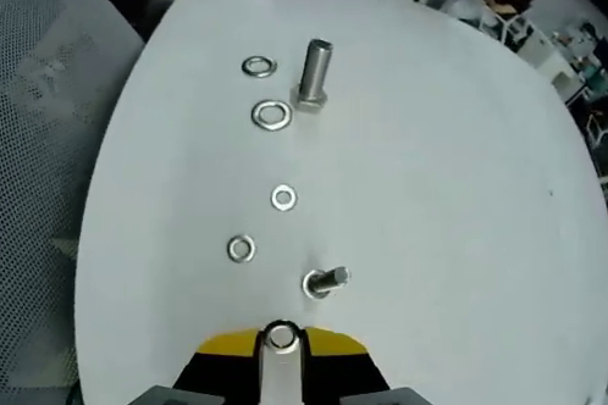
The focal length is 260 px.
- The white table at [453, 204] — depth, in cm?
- 20.0 cm
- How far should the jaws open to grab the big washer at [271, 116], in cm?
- 3.5 cm
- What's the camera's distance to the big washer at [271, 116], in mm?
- 217 mm
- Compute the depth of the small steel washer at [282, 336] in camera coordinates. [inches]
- 5.0 in
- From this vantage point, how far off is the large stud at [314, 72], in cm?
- 18.3 cm
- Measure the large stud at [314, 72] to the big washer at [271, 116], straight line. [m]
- 0.056 m
